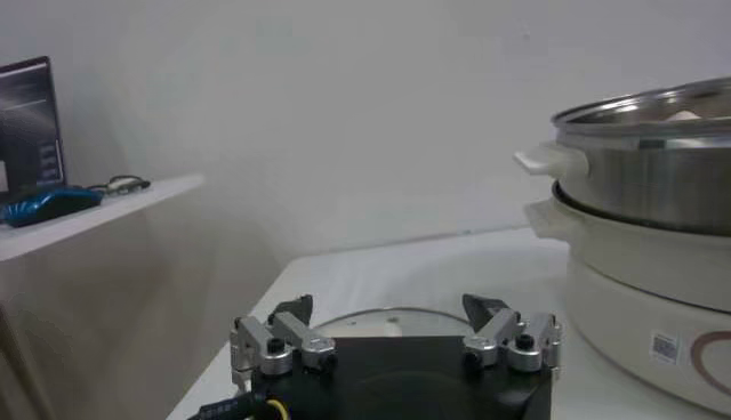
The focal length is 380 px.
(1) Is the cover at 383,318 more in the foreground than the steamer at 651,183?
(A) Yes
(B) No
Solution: B
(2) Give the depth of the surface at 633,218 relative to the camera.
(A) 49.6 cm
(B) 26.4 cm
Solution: B
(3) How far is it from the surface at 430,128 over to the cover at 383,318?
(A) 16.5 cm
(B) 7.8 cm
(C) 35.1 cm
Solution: C
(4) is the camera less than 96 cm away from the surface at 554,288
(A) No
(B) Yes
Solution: B
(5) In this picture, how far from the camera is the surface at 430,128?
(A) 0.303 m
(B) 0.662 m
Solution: B
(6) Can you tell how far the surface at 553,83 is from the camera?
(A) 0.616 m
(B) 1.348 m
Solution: A
